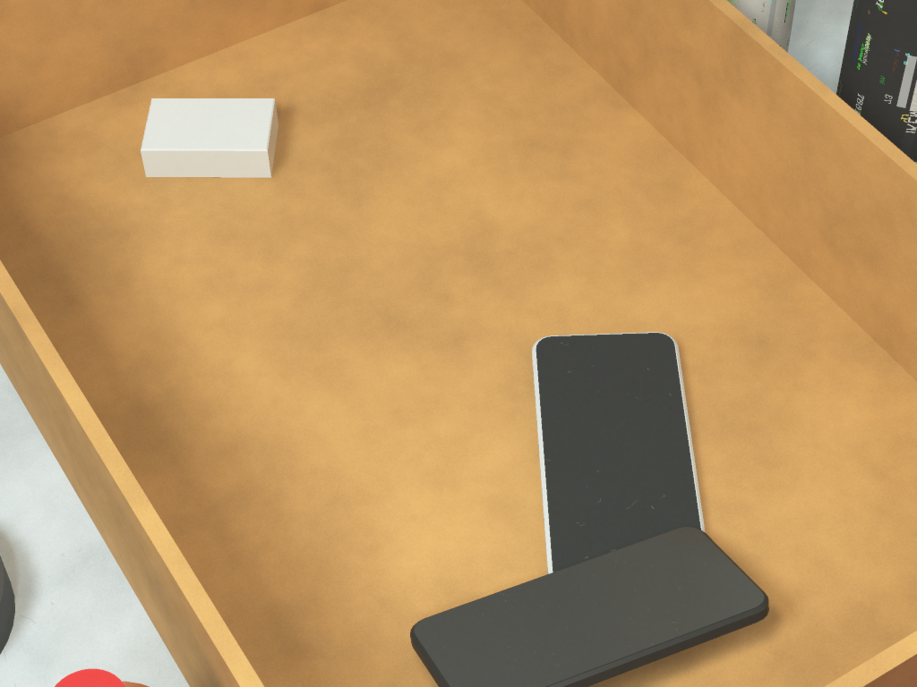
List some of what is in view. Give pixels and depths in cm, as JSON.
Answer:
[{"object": "box", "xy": [209, 138], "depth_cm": 99.1}]

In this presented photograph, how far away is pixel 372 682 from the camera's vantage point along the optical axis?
0.787 m

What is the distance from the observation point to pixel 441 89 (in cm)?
104.8

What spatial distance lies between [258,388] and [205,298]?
7.2 centimetres

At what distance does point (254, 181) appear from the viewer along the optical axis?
1000 mm

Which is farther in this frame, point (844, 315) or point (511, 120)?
point (511, 120)

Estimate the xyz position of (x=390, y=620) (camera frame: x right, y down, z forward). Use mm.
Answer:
(-31, 128, 808)

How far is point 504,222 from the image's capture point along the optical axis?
0.974m

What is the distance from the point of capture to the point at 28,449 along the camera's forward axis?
881 millimetres

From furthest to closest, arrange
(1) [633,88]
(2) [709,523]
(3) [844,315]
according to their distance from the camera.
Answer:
1. (1) [633,88]
2. (3) [844,315]
3. (2) [709,523]

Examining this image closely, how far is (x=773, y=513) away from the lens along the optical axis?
84.3cm

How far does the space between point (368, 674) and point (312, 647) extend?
0.030 metres

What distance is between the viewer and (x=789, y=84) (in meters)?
0.881

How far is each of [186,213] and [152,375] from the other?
0.388 feet

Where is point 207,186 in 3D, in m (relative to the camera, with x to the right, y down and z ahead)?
(-0.143, -0.090, 0.998)

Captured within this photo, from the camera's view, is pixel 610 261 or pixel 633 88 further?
pixel 633 88

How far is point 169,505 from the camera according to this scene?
0.853 m

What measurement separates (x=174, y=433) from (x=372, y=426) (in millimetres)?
100
